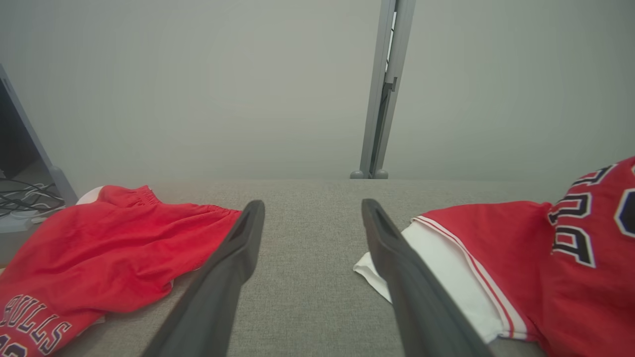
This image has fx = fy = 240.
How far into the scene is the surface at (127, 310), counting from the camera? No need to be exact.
0.20 metres
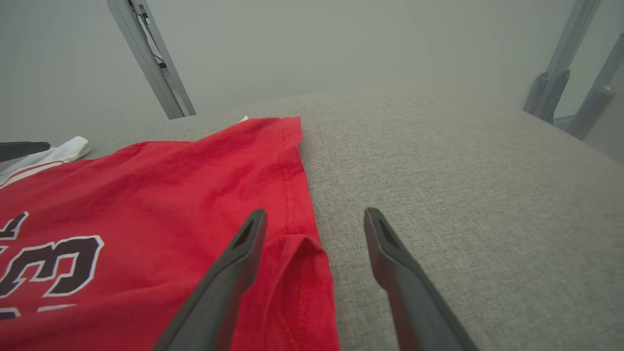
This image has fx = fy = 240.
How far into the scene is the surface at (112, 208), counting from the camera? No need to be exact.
0.18 metres
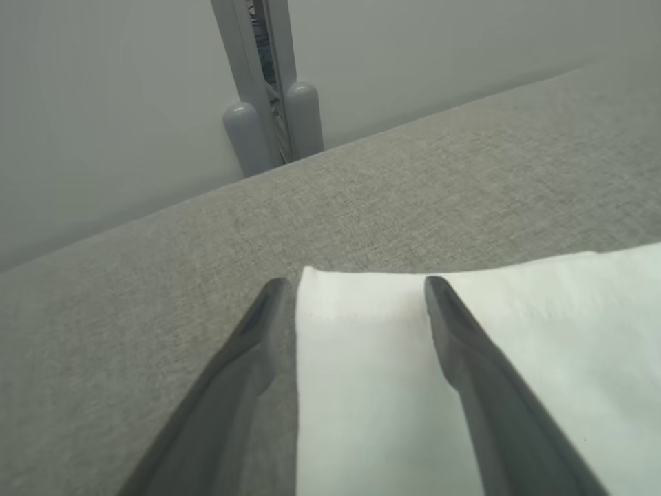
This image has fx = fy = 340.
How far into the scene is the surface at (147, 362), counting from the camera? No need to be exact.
0.11 metres
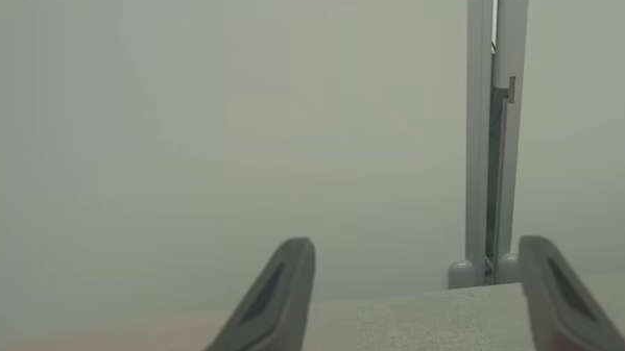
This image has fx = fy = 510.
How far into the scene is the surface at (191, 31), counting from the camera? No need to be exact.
0.67 metres
